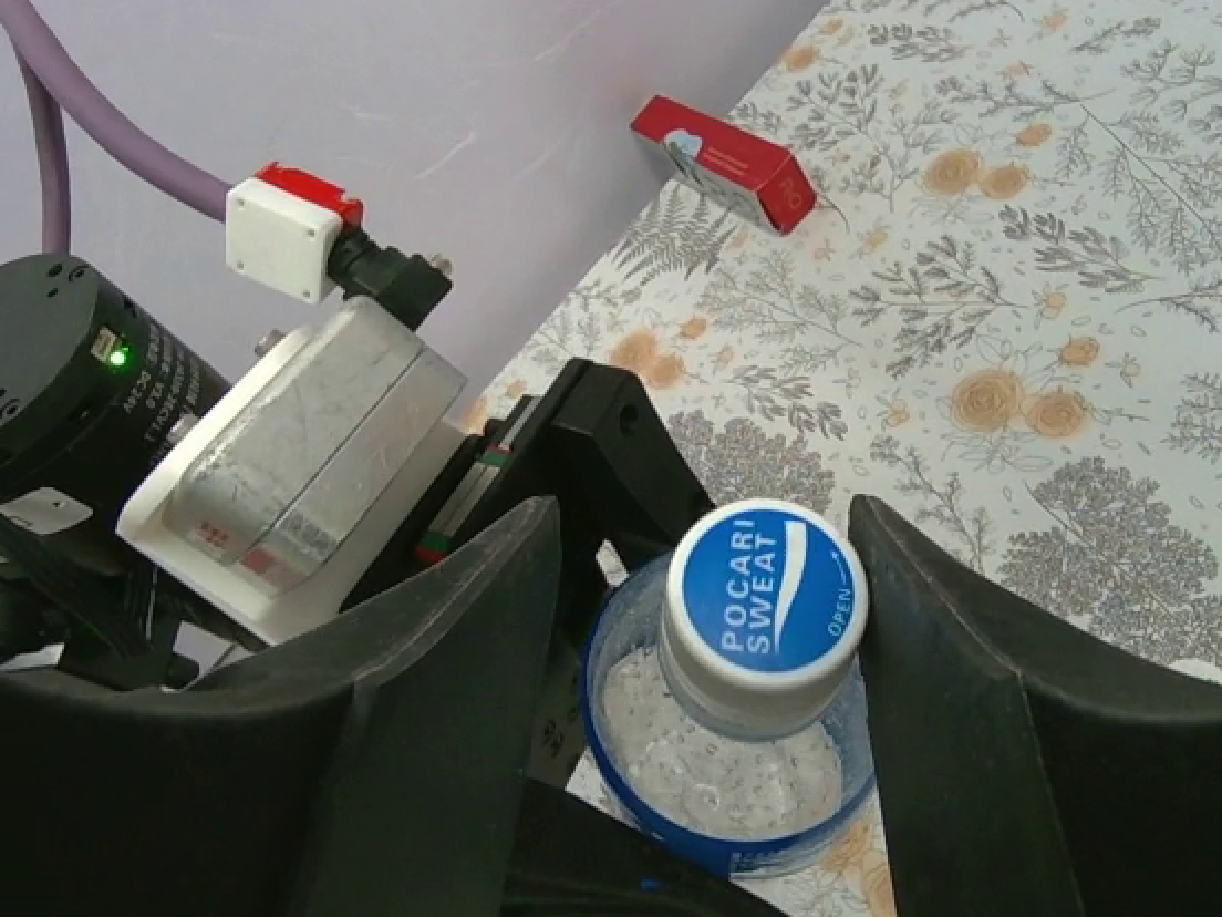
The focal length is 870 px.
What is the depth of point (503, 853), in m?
0.11
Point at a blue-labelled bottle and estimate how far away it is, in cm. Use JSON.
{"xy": [725, 694], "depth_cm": 12.1}
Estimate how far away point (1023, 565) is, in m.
0.43
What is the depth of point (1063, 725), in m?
0.06
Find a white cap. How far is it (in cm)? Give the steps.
Position in the image: (764, 594)
Edges: (745, 737), (782, 500)
Size in the image = √((782 - 745)² + (737 - 500)²) = 240 px
Actual size ≈ 3.5 cm
Distance = focal length · actual size / size in the image = 870 · 3.5 / 240 = 12.7 cm
